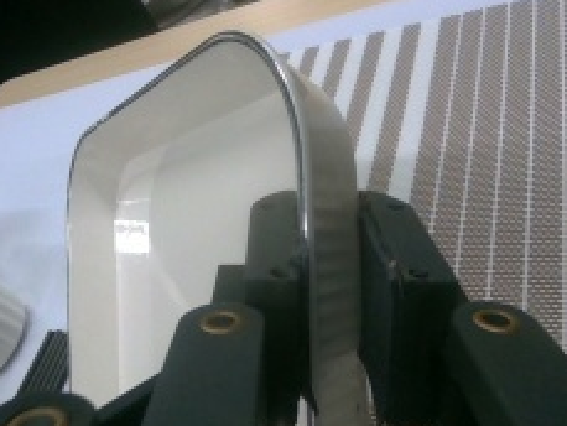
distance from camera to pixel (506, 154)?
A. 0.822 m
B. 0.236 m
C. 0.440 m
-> B. 0.236 m
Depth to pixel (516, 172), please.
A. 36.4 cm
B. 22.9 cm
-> B. 22.9 cm
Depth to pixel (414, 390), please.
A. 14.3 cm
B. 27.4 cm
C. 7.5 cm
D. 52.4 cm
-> C. 7.5 cm
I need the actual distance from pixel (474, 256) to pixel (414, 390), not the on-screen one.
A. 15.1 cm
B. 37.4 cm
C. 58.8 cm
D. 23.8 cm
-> A. 15.1 cm
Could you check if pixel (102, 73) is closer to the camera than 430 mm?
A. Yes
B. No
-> B. No
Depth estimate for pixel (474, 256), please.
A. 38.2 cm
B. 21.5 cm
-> B. 21.5 cm
